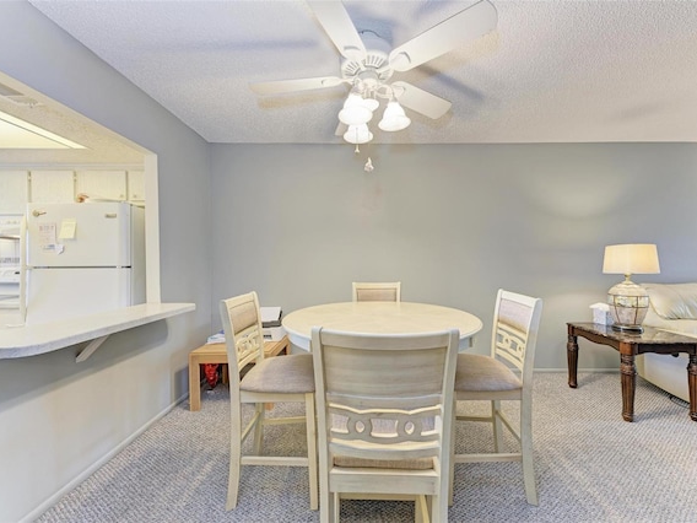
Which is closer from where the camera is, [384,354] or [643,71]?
[384,354]

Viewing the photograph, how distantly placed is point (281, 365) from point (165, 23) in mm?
1782

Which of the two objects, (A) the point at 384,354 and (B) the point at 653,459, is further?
(B) the point at 653,459

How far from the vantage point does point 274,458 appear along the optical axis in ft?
4.96

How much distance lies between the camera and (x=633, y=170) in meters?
3.13

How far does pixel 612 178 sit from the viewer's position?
3.14m

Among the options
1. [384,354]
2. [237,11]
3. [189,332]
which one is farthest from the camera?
[189,332]

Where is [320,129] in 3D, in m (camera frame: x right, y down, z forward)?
(-0.24, -1.17, 2.91)

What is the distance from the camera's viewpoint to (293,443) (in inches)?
80.2

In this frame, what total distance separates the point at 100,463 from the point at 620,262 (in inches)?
148

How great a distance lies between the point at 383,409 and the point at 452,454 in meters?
0.71

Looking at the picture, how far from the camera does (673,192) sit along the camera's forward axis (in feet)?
10.2

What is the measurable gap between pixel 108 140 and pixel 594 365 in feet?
15.8

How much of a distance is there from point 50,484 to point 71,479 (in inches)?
4.3

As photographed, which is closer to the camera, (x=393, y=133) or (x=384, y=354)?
(x=384, y=354)

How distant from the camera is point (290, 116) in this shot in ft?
8.70

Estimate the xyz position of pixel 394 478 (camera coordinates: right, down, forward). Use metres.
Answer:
(0.15, 0.70, 1.04)

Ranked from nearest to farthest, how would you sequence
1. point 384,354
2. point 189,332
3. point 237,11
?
1. point 384,354
2. point 237,11
3. point 189,332

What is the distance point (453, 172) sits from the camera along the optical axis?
128 inches

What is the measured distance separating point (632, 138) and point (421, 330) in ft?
10.7

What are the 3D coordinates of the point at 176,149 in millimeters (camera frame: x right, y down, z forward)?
(-1386, -908, 2702)

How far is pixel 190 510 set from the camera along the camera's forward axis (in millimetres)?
1524

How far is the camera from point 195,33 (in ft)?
5.54
